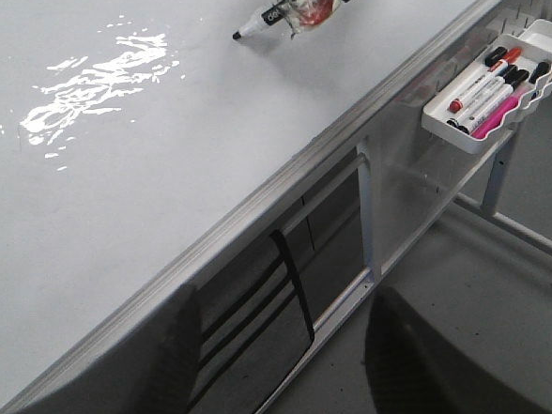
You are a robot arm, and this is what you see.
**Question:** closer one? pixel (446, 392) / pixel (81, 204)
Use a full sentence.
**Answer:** Comparing pixel (446, 392) with pixel (81, 204), the nearer to the camera is pixel (446, 392).

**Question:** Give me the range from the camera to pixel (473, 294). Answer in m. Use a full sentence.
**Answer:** The camera's distance to pixel (473, 294) comes out to 1.182 m.

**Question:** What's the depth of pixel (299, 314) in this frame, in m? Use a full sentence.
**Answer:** Seen from the camera, pixel (299, 314) lies at a depth of 0.594 m.

